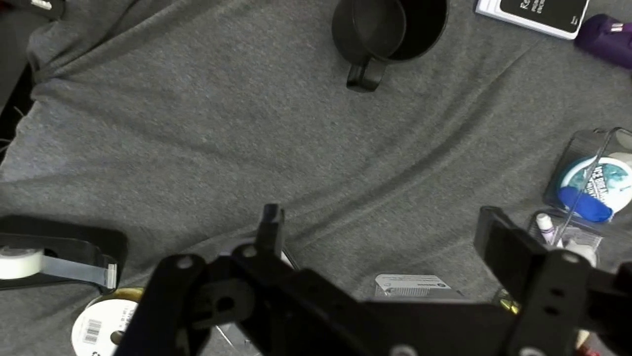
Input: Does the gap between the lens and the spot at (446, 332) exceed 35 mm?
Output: yep
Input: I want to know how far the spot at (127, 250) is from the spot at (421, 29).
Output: 393 mm
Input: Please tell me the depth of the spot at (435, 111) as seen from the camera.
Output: 433 mm
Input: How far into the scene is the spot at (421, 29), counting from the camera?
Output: 347 mm
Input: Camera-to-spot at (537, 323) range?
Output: 79 mm
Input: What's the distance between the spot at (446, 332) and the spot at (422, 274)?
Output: 425 mm
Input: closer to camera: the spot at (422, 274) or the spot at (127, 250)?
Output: the spot at (127, 250)
